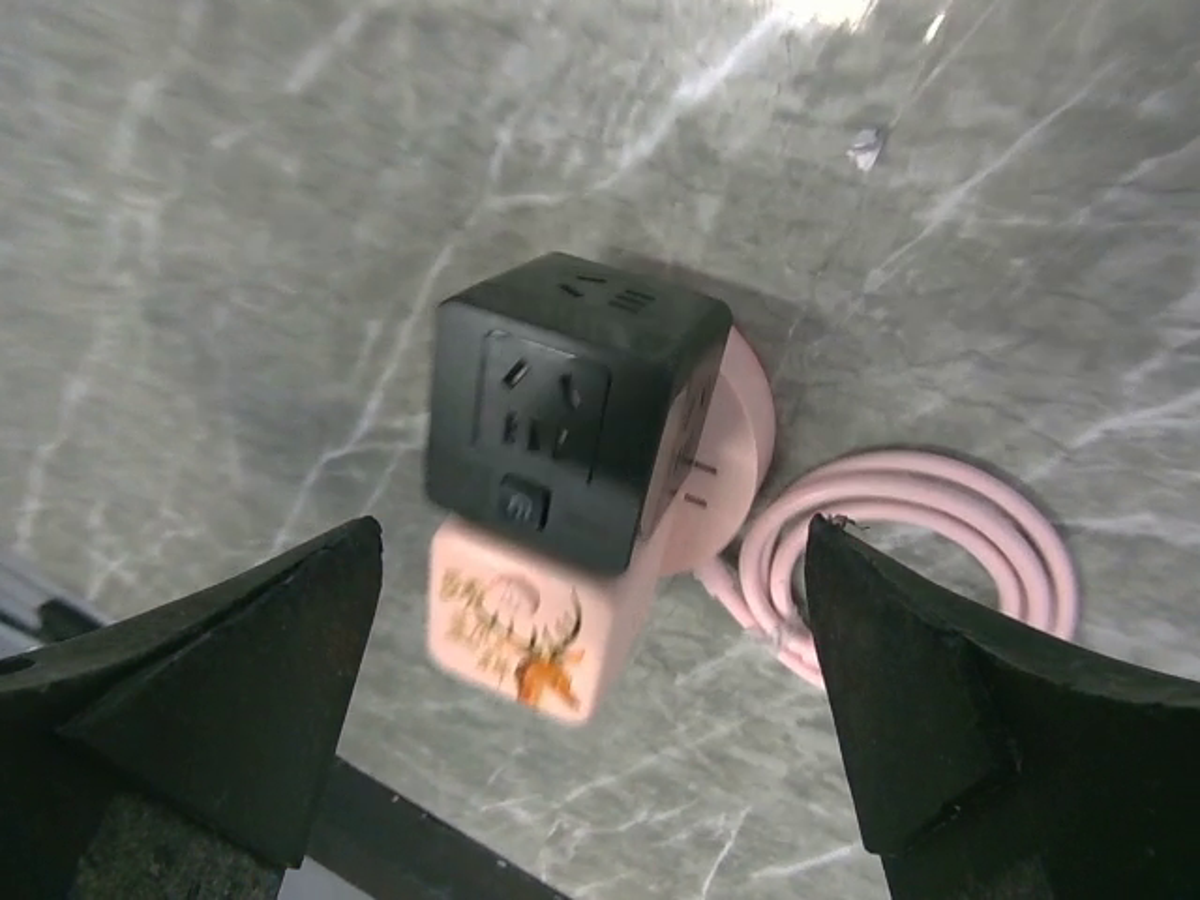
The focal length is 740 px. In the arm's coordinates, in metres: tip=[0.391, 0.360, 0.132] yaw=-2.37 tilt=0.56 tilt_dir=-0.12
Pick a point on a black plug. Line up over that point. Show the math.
Black plug: pixel (572, 428)
Spot straight below the gripper: (631, 484)
Offset right in the image ≈ -0.013 m
Offset up in the image ≈ 0.013 m
Image right, in the arm's axes = (cos(yaw), sin(yaw)) = (cos(-2.37), sin(-2.37)) = (-0.717, -0.697)
Image up, in the arm's axes = (-sin(yaw), cos(yaw)) = (0.697, -0.717)
Move = offset right × image right + offset up × image up = -0.013 × (-0.717, -0.697) + 0.013 × (0.697, -0.717) = (0.018, 0.000) m
Target = tip + move = (0.391, 0.360) + (0.018, 0.000) = (0.409, 0.360) m
Length of the move = √(0.018² + 0.000²) = 0.018 m
Already lined up (within 0.02 m)? 0.018 < 0.02, so yes
